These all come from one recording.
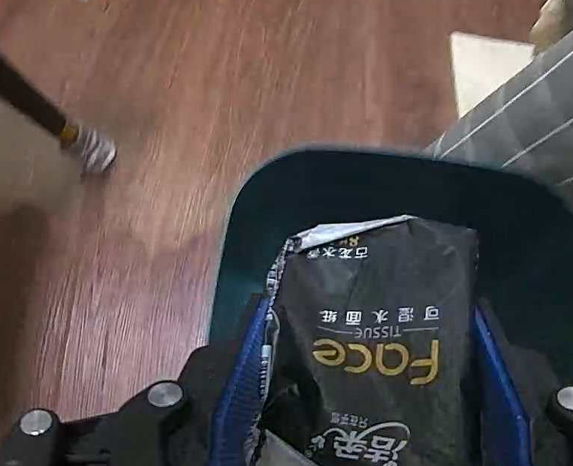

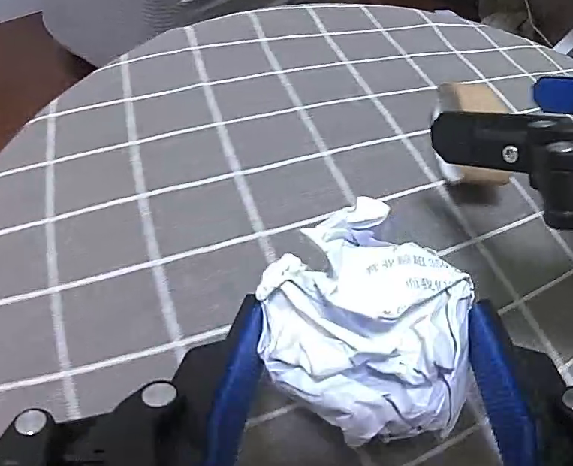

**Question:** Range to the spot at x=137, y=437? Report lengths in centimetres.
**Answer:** approx. 7.0 centimeters

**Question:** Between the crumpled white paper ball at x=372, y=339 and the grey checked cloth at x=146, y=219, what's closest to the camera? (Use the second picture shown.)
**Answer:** the crumpled white paper ball

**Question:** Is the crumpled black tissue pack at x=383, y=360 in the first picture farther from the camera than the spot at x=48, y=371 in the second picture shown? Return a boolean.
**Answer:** false

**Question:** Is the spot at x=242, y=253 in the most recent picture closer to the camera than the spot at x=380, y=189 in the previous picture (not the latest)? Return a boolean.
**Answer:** true

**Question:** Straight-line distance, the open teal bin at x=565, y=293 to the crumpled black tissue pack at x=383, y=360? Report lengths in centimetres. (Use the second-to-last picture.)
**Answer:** approx. 22.8 centimeters

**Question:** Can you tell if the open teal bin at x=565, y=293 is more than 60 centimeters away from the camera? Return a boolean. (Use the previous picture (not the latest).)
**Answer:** false

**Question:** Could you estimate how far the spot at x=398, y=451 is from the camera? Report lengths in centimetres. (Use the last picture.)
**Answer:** approx. 12.9 centimeters

